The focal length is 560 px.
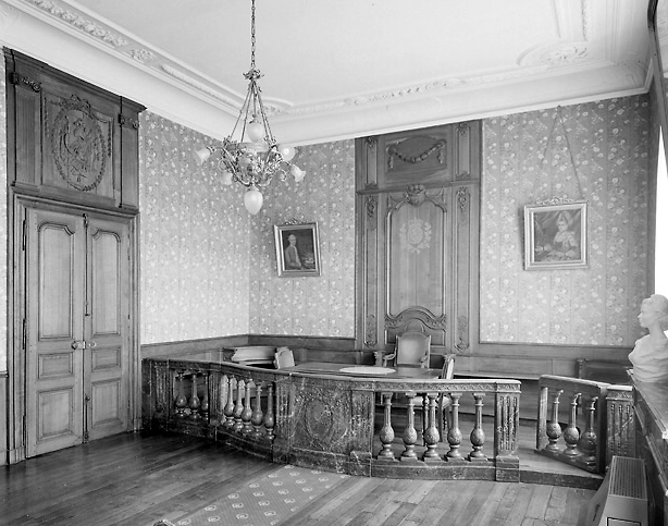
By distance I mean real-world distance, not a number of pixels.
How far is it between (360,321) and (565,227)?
3308mm

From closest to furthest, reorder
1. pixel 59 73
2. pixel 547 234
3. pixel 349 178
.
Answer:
pixel 59 73
pixel 547 234
pixel 349 178

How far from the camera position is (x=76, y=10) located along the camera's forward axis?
19.0 feet

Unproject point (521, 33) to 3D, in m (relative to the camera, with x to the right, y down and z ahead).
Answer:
(2.11, -2.58, 6.35)

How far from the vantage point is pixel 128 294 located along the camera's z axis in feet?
23.9

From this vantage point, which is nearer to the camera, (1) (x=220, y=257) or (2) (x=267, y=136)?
(2) (x=267, y=136)

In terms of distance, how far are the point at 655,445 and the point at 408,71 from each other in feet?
19.5

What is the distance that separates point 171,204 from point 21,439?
11.9ft

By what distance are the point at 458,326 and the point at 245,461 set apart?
378 centimetres

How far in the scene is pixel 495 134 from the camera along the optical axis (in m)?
8.09

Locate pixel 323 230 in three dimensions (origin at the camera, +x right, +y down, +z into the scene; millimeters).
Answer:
(-171, -537, 9256)

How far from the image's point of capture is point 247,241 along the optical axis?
984 cm

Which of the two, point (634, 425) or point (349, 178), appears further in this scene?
point (349, 178)

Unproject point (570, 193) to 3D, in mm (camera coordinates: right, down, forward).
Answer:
(3201, -941, 7612)

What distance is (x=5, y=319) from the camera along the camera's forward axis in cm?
581

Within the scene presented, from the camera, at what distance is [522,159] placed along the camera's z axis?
7.91 metres

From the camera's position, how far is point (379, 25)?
20.2 ft

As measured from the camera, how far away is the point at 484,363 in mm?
8003

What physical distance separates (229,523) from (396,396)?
4063mm

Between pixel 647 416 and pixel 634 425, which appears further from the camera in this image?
pixel 634 425

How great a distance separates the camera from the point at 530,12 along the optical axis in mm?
5902

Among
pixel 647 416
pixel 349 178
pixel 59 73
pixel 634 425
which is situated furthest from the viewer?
pixel 349 178

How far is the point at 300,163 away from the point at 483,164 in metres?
3.04
